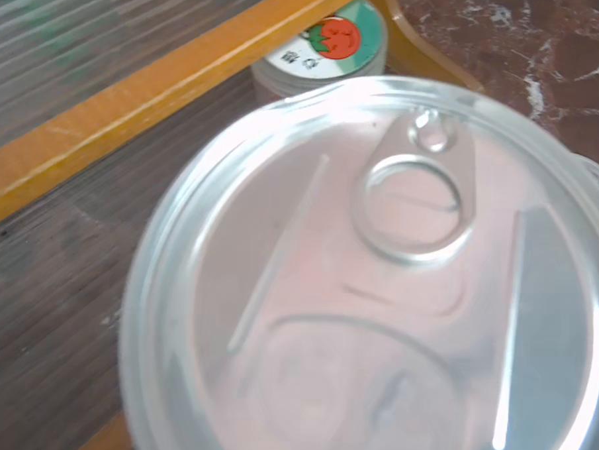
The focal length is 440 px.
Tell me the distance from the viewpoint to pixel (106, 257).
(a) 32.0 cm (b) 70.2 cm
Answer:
a
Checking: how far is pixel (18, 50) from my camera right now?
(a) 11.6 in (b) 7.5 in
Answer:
b
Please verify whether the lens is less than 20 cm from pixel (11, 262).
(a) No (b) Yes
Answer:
a
